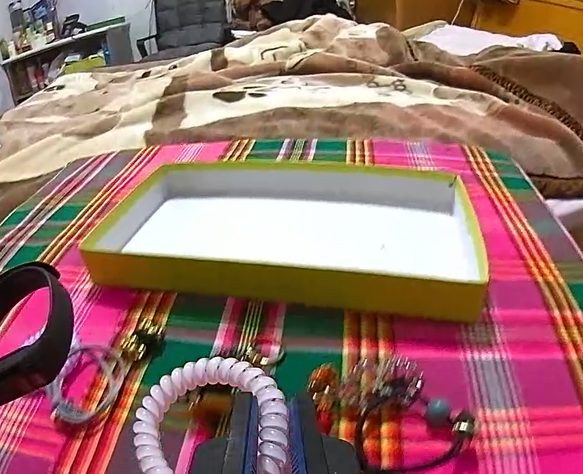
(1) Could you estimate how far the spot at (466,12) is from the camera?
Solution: 69.5 inches
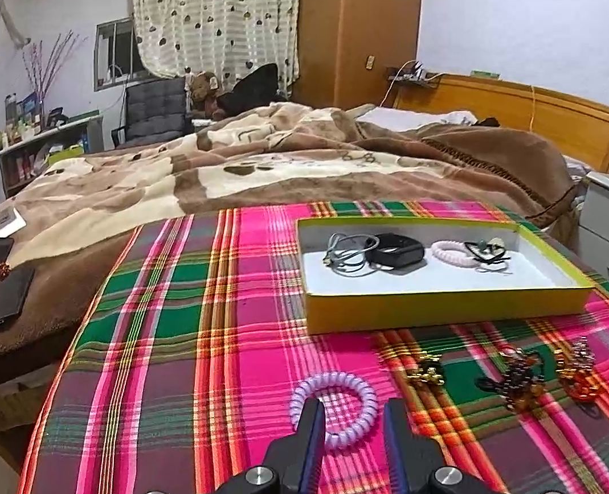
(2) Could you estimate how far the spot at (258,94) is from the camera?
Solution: 95.1 inches
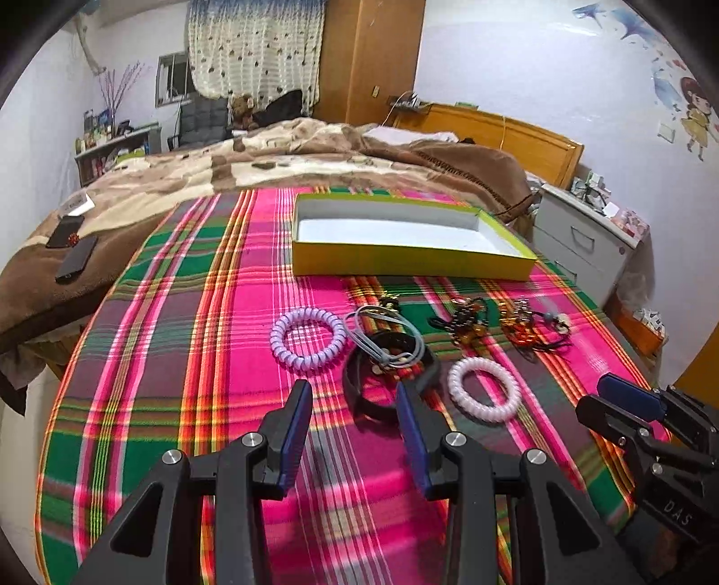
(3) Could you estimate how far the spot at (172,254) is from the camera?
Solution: 10.0 inches
